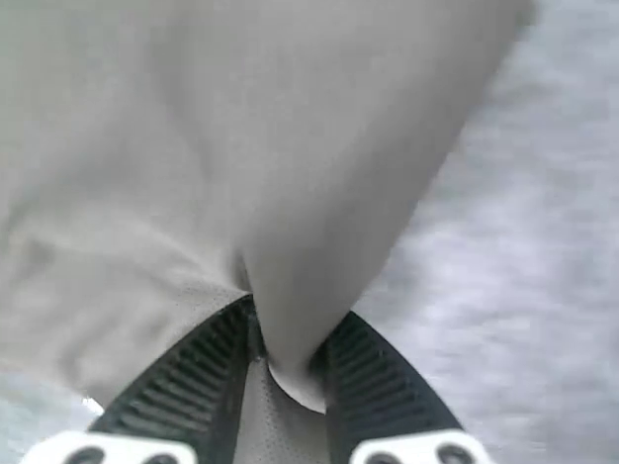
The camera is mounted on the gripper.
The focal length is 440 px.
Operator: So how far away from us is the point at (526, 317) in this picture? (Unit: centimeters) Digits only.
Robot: 16
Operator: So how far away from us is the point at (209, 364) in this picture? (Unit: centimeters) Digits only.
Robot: 10
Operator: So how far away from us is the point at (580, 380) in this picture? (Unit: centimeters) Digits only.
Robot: 18
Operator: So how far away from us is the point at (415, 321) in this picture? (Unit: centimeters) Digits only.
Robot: 17
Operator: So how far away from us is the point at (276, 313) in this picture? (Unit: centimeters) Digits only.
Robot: 12
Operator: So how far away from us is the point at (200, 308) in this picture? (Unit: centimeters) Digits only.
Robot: 16
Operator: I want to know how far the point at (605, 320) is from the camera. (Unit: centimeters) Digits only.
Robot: 16
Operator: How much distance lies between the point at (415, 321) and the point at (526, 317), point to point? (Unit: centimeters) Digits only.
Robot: 4
